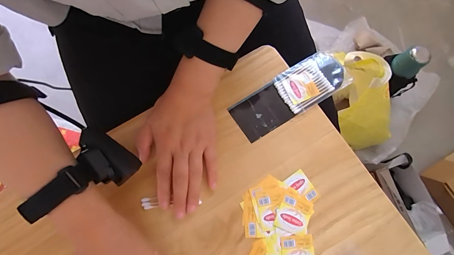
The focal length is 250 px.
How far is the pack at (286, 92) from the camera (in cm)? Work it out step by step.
Edge pixels: (238, 125), (341, 64)
Physical size ≈ 17.4 cm
Size in pixels = √((341 − 238)² + (125 − 64)²) = 120 px
Depth = focal length × physical size / size in pixels = 250 × 17.4 / 120 = 36.2 cm
